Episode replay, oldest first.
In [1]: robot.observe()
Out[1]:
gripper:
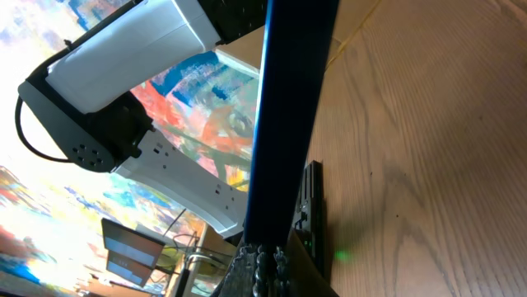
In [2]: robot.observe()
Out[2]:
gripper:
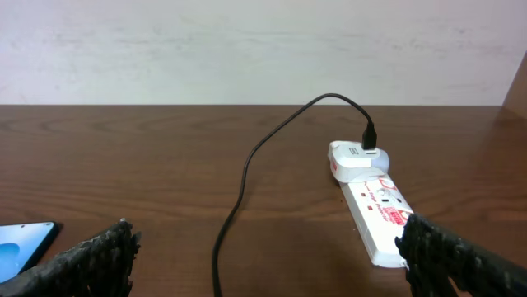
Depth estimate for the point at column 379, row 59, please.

56.6 cm.

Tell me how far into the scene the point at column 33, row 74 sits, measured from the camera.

57.7 cm.

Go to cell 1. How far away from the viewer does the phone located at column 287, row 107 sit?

5.1 cm.

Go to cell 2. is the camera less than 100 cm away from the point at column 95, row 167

Yes.

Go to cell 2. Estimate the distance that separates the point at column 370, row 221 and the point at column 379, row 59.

40.8 cm.

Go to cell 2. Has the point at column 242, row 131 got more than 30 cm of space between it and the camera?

Yes.

